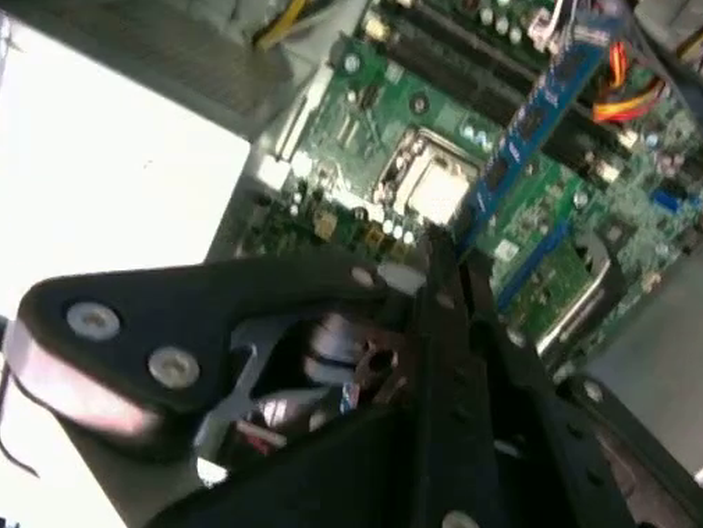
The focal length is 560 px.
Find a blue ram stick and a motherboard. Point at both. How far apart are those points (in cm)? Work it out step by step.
Blue ram stick: at (571, 68), depth ≈ 14.3 cm
Motherboard: at (439, 66), depth ≈ 29.5 cm
Offset across the image ≈ 7.2 cm
Depth offset = 29.5 − 14.3 = 15.2 cm
Total distance = √(offset across the image² + depth offset²) = √(7.2² + 15.2²) = 16.8 cm
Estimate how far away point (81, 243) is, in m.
0.201
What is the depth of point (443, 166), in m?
0.323
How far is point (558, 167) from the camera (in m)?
0.328
